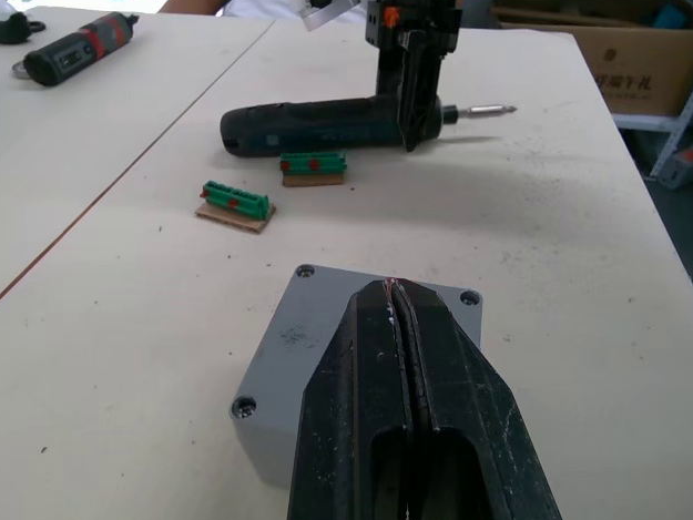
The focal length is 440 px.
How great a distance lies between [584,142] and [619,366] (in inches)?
9.10

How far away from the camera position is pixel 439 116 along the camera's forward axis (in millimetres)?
341

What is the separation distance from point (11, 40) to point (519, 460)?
68.6 centimetres

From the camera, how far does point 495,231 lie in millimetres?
284

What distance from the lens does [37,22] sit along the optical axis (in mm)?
562

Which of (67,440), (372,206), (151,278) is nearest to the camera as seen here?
(67,440)

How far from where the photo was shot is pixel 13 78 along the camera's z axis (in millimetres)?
456

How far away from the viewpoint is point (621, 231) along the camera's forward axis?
286mm

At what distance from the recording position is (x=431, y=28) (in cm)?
28.8

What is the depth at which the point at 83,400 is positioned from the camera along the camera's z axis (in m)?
0.20

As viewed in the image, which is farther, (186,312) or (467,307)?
(186,312)

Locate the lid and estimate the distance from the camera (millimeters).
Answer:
(289,340), 157 millimeters

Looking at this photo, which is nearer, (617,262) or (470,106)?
(617,262)

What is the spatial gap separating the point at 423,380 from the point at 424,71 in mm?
281

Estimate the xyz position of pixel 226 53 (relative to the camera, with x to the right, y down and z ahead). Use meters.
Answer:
(-0.142, -0.244, 0.513)

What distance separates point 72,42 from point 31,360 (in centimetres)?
38.6

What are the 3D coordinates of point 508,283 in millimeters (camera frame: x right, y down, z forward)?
(93, 13, 250)

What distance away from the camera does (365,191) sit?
12.37 inches
